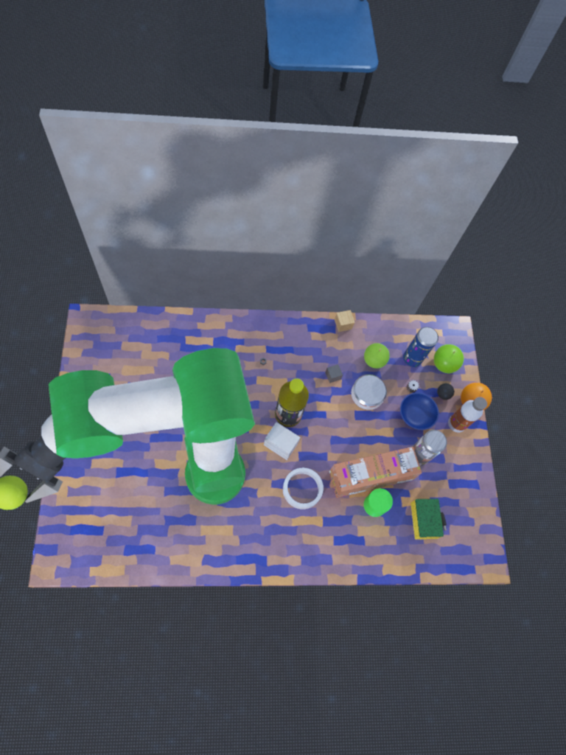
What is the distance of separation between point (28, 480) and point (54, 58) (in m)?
2.056

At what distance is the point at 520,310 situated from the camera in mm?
2521

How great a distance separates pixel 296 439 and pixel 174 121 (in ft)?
2.533

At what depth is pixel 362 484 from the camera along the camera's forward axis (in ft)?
4.391

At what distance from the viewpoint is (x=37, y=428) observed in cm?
214.6

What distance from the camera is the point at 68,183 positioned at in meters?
1.496

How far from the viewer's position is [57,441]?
932 mm

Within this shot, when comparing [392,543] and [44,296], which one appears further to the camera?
[44,296]

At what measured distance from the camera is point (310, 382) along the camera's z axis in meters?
1.503

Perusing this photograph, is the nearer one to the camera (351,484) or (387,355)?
(351,484)

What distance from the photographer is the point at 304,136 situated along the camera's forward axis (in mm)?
1360

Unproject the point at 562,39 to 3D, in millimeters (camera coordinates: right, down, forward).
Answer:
(1522, -1839, 3214)

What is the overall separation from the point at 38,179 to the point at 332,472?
6.514 ft

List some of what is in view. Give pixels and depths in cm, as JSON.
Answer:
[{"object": "block", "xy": [281, 441], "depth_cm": 137.3}]

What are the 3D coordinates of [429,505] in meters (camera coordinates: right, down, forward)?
(0.338, 0.296, 1.365)

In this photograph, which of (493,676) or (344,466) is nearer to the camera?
(344,466)

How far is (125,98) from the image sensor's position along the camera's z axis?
278.4 centimetres

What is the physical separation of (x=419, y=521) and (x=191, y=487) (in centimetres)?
52.5
